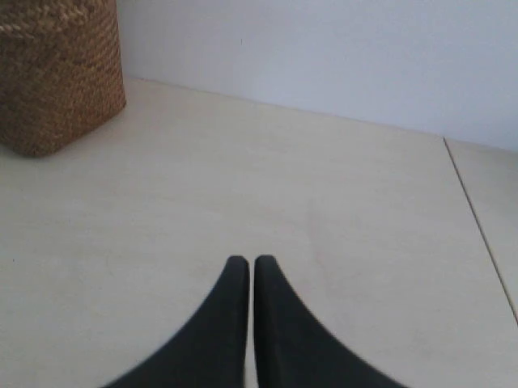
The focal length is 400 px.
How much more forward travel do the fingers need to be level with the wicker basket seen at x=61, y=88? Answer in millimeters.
about 367 millimeters
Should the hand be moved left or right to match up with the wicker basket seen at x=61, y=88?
left
